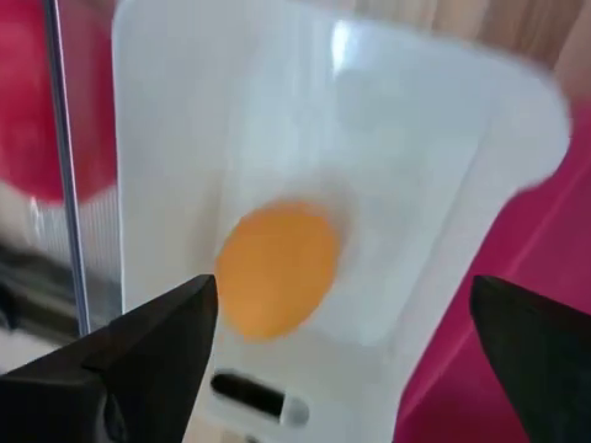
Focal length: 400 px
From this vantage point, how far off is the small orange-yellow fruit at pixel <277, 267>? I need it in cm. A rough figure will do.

Roughly 19 cm.

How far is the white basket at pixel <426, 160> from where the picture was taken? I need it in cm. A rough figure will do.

The depth is 19 cm.

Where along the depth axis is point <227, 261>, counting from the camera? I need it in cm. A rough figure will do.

The camera is 19 cm from point <227, 261>.

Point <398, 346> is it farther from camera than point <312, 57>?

yes

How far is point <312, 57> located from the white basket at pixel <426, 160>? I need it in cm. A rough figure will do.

Estimated: 7 cm.

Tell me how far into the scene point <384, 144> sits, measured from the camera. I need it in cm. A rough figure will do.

I'd estimate 19 cm.

